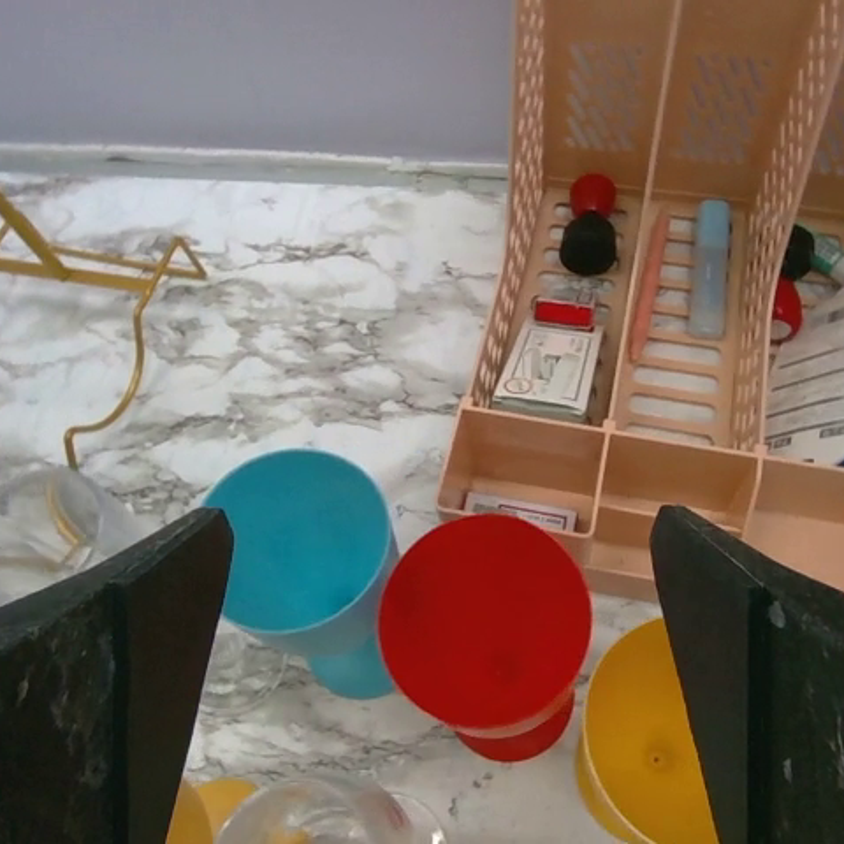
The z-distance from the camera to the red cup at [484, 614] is 13.1 inches.
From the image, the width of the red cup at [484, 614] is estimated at 3.4 inches.
